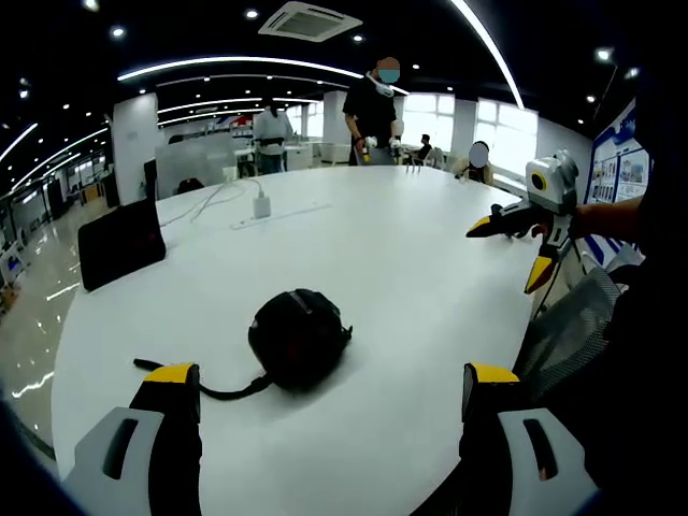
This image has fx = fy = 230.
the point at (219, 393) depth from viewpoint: 0.177 m
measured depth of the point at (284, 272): 0.372 m
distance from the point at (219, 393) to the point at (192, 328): 0.116 m
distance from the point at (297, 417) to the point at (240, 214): 0.571 m
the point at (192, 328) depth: 0.252 m
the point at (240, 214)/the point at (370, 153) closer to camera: the point at (240, 214)
